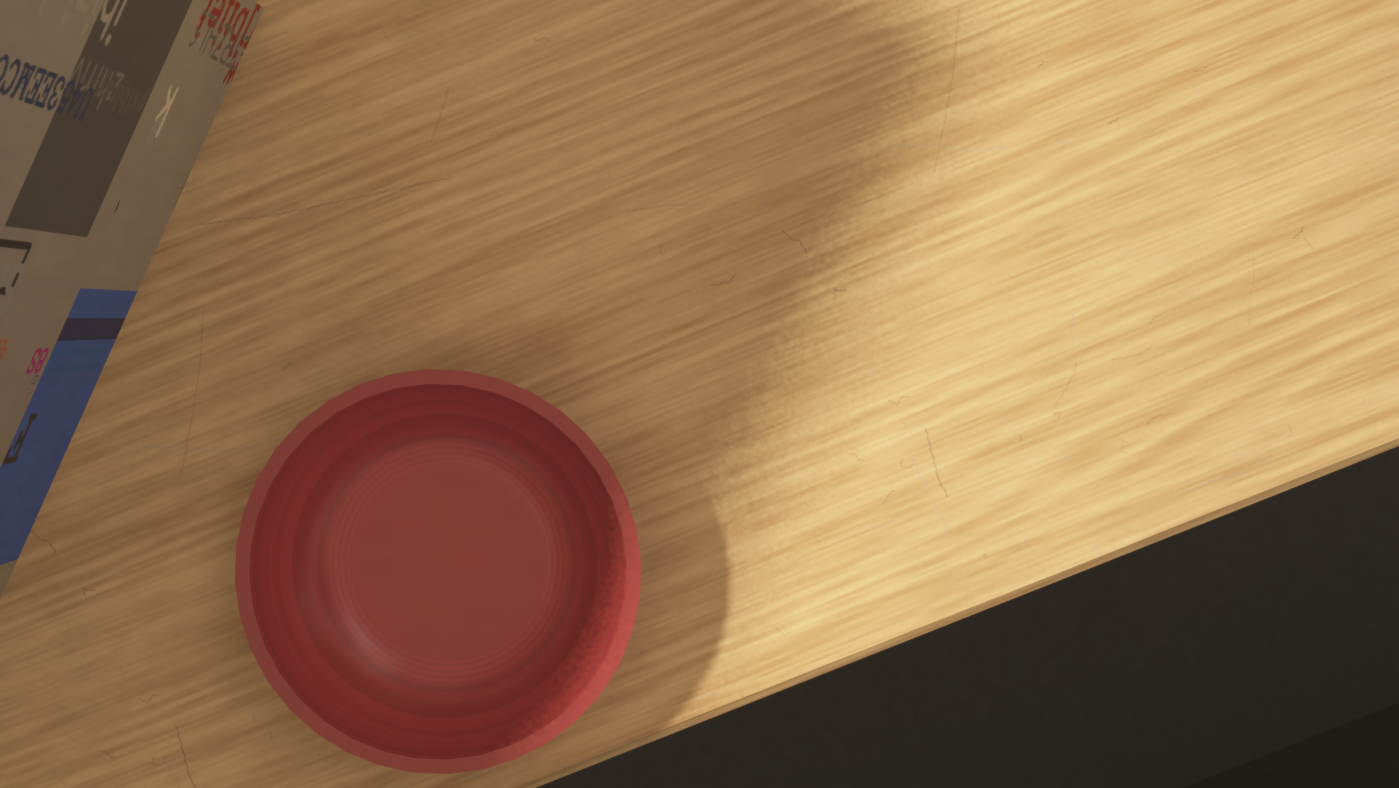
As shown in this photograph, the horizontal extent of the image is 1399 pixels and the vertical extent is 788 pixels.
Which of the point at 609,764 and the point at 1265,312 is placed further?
the point at 609,764

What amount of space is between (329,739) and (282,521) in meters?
0.046

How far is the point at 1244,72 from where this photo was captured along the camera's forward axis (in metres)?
0.422

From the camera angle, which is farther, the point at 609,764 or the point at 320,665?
the point at 609,764

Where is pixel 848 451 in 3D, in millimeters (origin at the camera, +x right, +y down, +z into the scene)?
(32, 12, 425)

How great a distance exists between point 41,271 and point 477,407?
0.093 meters

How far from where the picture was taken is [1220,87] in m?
0.423

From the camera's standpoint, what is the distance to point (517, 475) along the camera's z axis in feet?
1.381

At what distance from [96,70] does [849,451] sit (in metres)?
0.174

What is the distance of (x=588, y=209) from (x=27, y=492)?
0.428 ft

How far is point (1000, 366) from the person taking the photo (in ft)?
1.394

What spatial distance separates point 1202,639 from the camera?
1.041 m

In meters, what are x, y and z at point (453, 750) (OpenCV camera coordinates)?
(-0.051, 0.073, 0.409)

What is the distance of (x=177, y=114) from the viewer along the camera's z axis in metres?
0.395

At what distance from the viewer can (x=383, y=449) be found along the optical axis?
16.48 inches

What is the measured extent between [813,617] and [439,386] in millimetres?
95

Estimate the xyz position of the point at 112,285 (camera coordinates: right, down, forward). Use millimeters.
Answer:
(-120, -22, 404)

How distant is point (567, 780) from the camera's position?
104.4 centimetres

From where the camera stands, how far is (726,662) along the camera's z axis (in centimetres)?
42.7

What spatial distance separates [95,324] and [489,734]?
11.6cm
